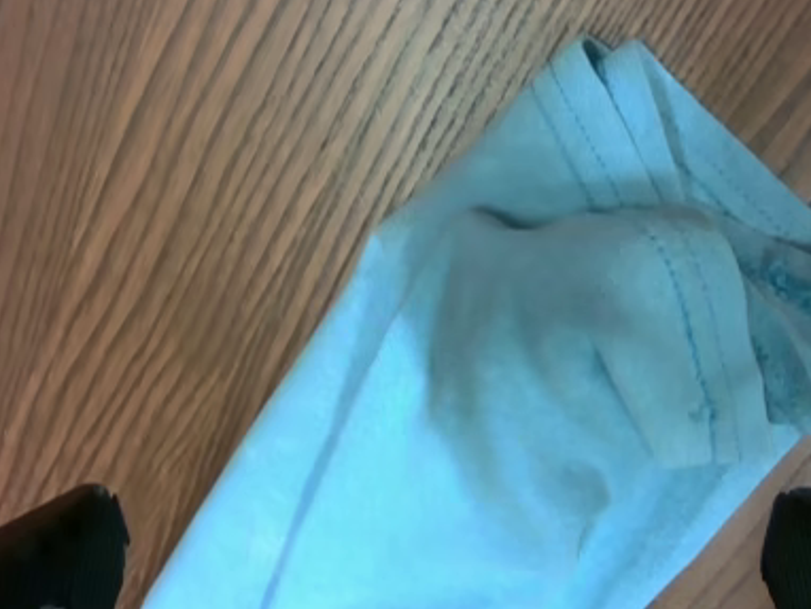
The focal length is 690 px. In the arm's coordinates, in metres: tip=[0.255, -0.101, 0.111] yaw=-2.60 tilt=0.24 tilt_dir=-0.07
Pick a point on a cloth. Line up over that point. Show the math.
Cloth: at (608, 319)
Where the gripper would land: (510, 319)
Offset right in the picture ≈ 0.024 m
Offset up in the picture ≈ 0.004 m
Picture right, in the arm's axes = (cos(yaw), sin(yaw)) = (cos(-2.60), sin(-2.60)) = (-0.857, -0.516)
Picture up, in the arm's axes = (-sin(yaw), cos(yaw)) = (0.516, -0.857)
Move = offset right · picture right + offset up · picture up = 0.024 · (-0.857, -0.516) + 0.004 · (0.516, -0.857) = (-0.019, -0.016) m
Target = tip + move = (0.255, -0.101) + (-0.019, -0.016) = (0.236, -0.117) m
Distance to move = √((-0.019)² + (-0.016)²) = 0.025 m
Lined up to begin with (within 0.02 m)? 0.025 ≥ 0.02, so no
